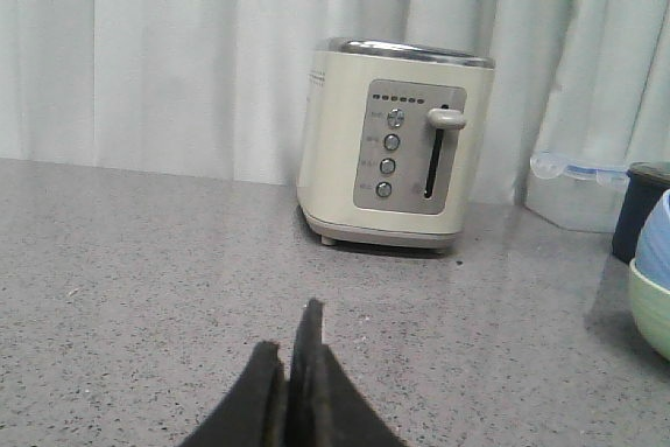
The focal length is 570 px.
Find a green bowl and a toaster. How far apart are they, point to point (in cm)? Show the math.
Green bowl: at (648, 297), depth: about 35.4 cm
Toaster: at (396, 111), depth: about 47.7 cm
Gap in the image plane: about 19.7 cm
Depth gap = 47.7 - 35.4 = 12.3 cm
Distance = sqrt(gap in the image plane^2 + depth gap^2) = sqrt(19.7^2 + 12.3^2) = 23.2 cm
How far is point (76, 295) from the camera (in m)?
0.383
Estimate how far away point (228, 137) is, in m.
0.745
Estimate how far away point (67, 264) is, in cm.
43.4
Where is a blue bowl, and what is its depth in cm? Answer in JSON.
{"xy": [653, 248], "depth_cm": 36.0}
